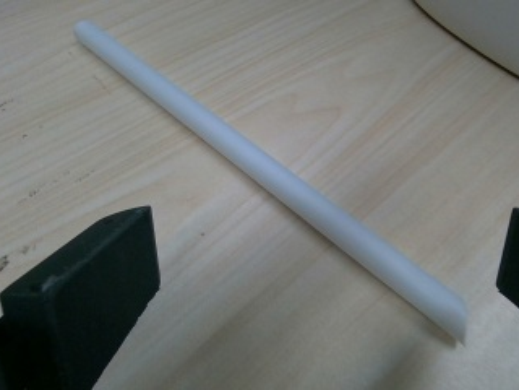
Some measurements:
Q: I need the width of the long white straw at (383, 260).
A: 0.011 m
